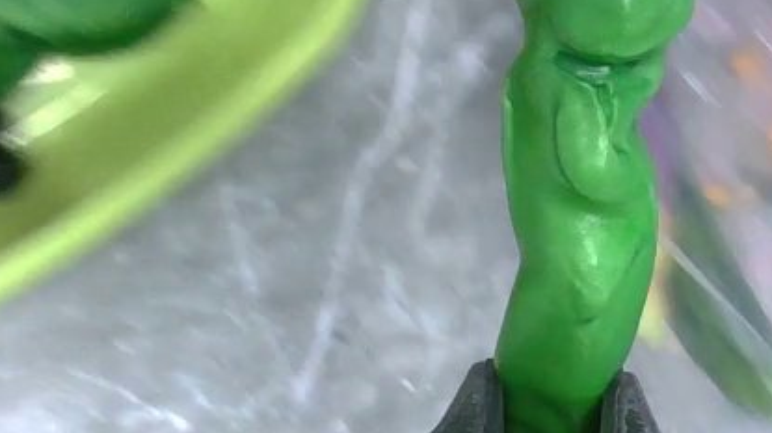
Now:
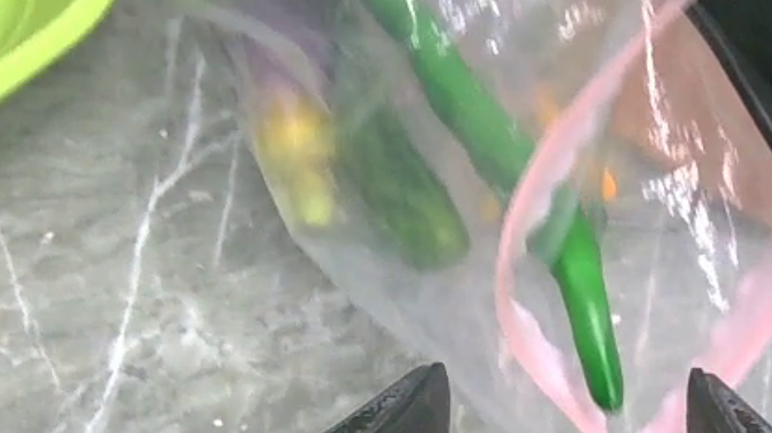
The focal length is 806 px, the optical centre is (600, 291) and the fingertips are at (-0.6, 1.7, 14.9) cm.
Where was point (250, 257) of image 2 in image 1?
[447, 227]
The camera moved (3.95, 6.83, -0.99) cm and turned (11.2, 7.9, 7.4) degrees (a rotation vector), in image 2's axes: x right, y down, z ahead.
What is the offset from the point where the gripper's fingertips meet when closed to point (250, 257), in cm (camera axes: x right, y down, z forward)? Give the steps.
Same point in image 1: (447, 227)
Lens distortion: small
With the camera's turn undone = (447, 227) rotated by (-11.2, -7.9, -7.4) degrees = (330, 414)
Shift in y = 414 - 257 = 157 px
Pixels from centre = 414 - 291 = 123 px
Depth = (focal length · move down - pixels from centre · move ahead) / shift = (806 · 6.83 - 123 · (-0.99)) / 157 = (5504.98 - (-121.77)) / 157 = 5626.75 / 157 = 35.8 cm
Right of the camera ≈ -15.7 cm
Down from the camera ≈ -1.5 cm
Offset = (right, down, depth) - fingertips = (-15.7, -1.5, 35.8) - (-0.6, 1.7, 14.9) = (-15.1, -3.2, 20.9) cm
Between the fingers? no
